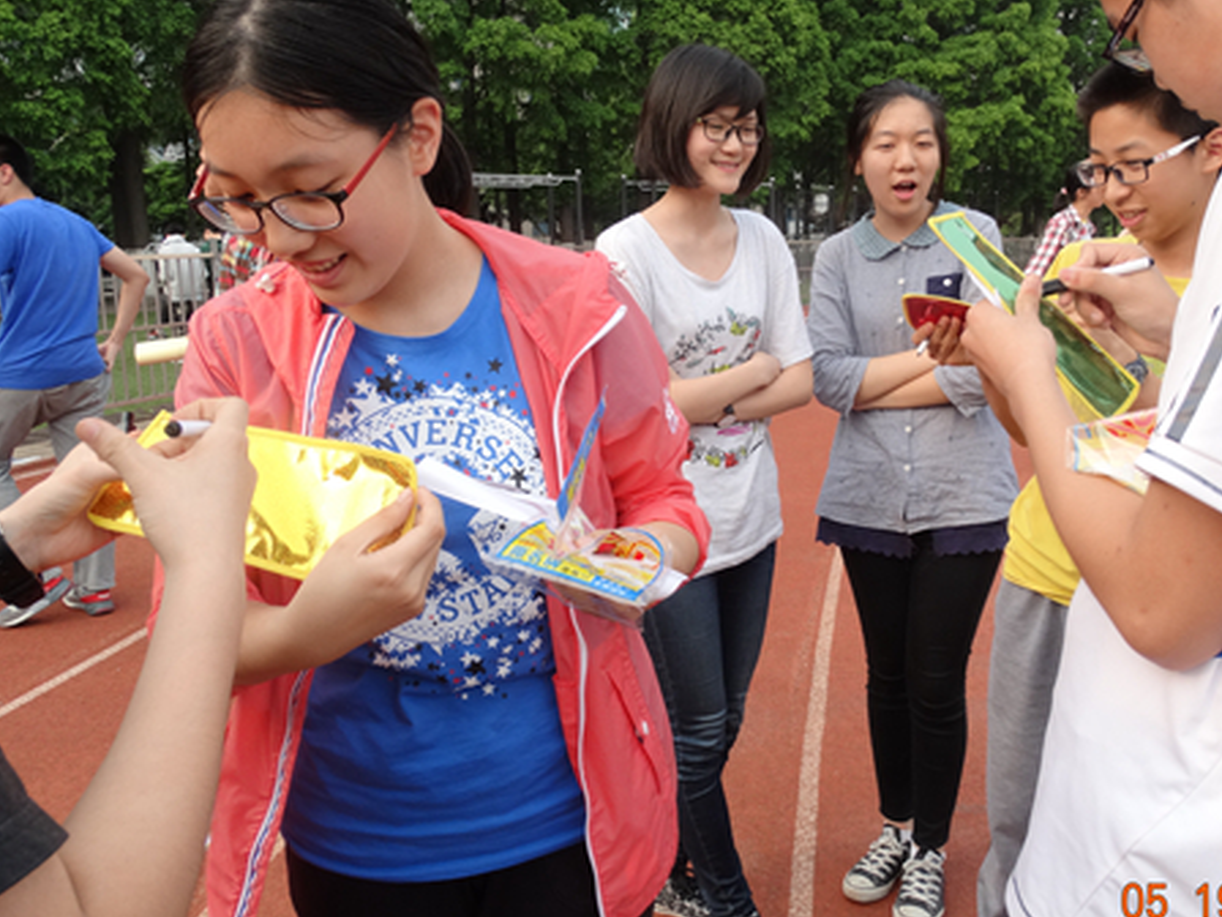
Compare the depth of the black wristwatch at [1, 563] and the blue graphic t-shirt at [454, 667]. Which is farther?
The blue graphic t-shirt.
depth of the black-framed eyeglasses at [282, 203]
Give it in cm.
100.3 centimetres.
